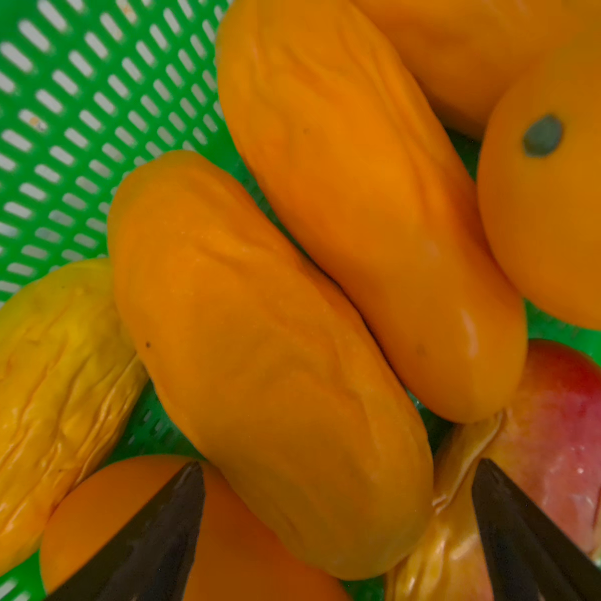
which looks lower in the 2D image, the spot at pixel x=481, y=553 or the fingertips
the spot at pixel x=481, y=553
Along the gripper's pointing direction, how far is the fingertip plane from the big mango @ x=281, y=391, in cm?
approximately 0.8 cm
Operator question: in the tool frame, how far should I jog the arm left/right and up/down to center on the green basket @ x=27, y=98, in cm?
left: 9.2 cm, up: 9.0 cm
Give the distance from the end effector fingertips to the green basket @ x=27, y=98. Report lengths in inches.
approximately 5.4 in
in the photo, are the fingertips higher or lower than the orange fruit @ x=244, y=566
higher
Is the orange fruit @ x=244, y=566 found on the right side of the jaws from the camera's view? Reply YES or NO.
NO
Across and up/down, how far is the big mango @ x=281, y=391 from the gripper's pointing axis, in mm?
left: 17 mm, up: 24 mm
